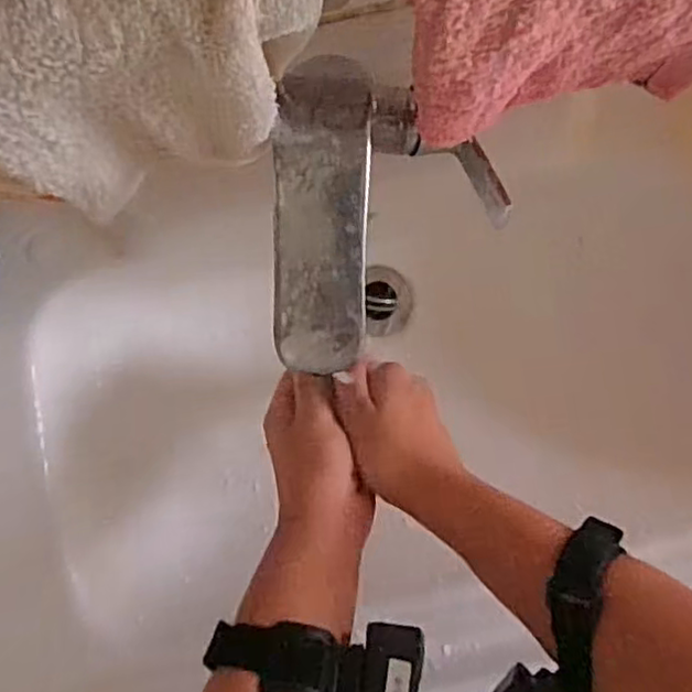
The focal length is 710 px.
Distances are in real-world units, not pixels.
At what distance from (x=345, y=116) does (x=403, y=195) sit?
1.114ft

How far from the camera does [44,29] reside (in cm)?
19.5

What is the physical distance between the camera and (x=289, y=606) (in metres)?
0.415

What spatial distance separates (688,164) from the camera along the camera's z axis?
499 millimetres

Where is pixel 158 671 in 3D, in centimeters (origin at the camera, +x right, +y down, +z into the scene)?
(-12.8, 22.0, 53.8)

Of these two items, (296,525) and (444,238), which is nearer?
(296,525)

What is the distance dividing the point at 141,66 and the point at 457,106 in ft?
0.513

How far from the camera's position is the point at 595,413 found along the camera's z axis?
0.568 m

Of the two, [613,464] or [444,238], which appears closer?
[613,464]

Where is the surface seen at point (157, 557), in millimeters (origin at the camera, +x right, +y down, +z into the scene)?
(-139, 152, 564)

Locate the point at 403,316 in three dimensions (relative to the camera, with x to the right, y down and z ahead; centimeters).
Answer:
(5.3, -2.9, 63.6)

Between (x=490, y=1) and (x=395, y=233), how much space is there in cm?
40.7

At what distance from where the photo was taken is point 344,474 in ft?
1.512

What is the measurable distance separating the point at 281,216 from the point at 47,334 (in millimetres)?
322

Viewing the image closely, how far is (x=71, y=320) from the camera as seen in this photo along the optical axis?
1.811 feet

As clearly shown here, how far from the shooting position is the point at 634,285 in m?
0.547

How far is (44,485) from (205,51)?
433 mm

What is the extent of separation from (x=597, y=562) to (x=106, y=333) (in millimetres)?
386

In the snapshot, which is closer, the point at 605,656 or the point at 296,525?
the point at 605,656

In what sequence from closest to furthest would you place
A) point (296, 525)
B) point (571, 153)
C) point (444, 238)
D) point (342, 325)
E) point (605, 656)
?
point (342, 325) → point (605, 656) → point (296, 525) → point (571, 153) → point (444, 238)

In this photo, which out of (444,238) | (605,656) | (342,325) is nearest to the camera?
(342,325)

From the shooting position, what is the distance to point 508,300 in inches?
23.66

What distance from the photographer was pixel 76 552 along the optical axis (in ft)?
1.816
